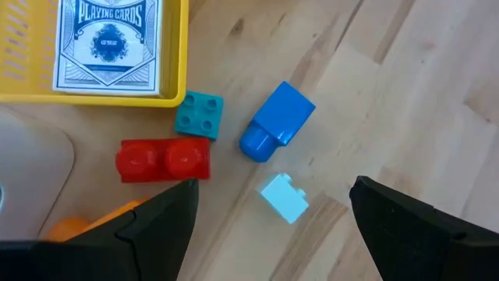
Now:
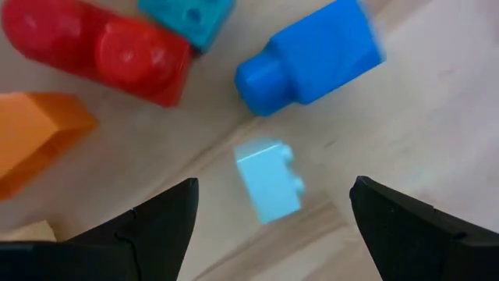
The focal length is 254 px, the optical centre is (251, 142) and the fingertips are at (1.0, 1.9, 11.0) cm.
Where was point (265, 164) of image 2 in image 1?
[277, 187]
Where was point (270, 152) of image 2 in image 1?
[277, 180]
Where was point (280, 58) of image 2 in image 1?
[261, 127]
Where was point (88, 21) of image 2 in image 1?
[159, 149]
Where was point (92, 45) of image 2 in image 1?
[163, 161]
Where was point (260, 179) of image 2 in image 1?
[278, 196]
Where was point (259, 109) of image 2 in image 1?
[260, 158]
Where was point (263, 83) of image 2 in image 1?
[257, 143]
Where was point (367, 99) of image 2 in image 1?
[321, 127]
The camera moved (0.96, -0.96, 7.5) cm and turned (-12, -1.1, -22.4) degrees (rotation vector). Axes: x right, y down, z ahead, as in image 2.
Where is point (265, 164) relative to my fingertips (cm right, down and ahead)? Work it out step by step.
In image 1: (277, 187)
Lens distortion: small
With the camera's turn undone = (277, 187) rotated by (12, 1.1, 22.4) degrees = (273, 142)
Shift in y = 142 − 164 = -22 px
Pixels from centre = 142 − 142 = 0 px
Depth = (focal length × move down − pixels from centre × move ahead) ÷ shift = (254 × (-0.96) − 0 × 7.5) ÷ (-22) = (-243.84 − 0) ÷ (-22) = -243.84 ÷ (-22) = 11.1 cm
Right of the camera = (x − centre x) × depth ÷ focal length = (265 − 251) × 11.1 ÷ 254 = 0.6 cm
Down from the camera = (y − centre y) × depth ÷ focal length = (164 − 142) × 11.1 ÷ 254 = 1.0 cm
Offset = (right, down, depth) − fingertips = (0.6, 1.0, 11.1) − (1.0, 1.9, 11.0) = (-0.4, -0.9, 0.1) cm
Is that point where the fingertips would close? yes
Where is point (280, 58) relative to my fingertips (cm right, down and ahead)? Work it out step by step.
In image 1: (261, 127)
Lens distortion: small
With the camera's turn undone = (261, 127) rotated by (12, 1.1, 22.4) degrees = (282, 80)
Shift in y = 80 − 58 = 22 px
Pixels from centre = 80 − 142 = -62 px
Depth = (focal length × move down − pixels from centre × move ahead) ÷ shift = (254 × (-0.96) − (-62) × 7.5) ÷ 22 = (-243.84 − (-465)) ÷ 22 = 221.16 ÷ 22 = 10.1 cm
Right of the camera = (x − centre x) × depth ÷ focal length = (280 − 251) × 10.1 ÷ 254 = 1.2 cm
Down from the camera = (y − centre y) × depth ÷ focal length = (58 − 142) × 10.1 ÷ 254 = -3.3 cm
Offset = (right, down, depth) − fingertips = (1.2, -3.3, 10.1) − (1.0, 1.9, 11.0) = (0.2, -5.2, -0.9) cm
Is that point where the fingertips would close? no
